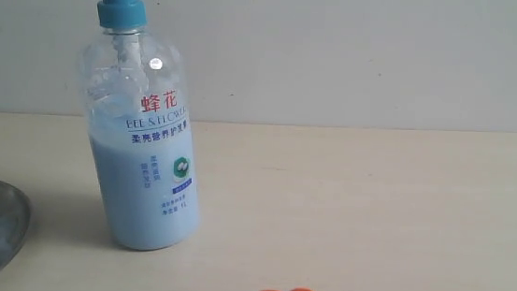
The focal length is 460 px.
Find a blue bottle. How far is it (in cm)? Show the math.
Pixel: (142, 150)
Edges: (88, 126), (187, 111)
Apparent size = sqrt((187 - 88)**2 + (126 - 111)**2) = 100 px
Real size ~ 8.0 cm
Depth = focal length * real size / apparent size = 460 * 8.0 / 100 = 36.8 cm
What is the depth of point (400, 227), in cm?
46.5
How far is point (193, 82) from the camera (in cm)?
66.3
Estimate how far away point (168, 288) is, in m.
0.386
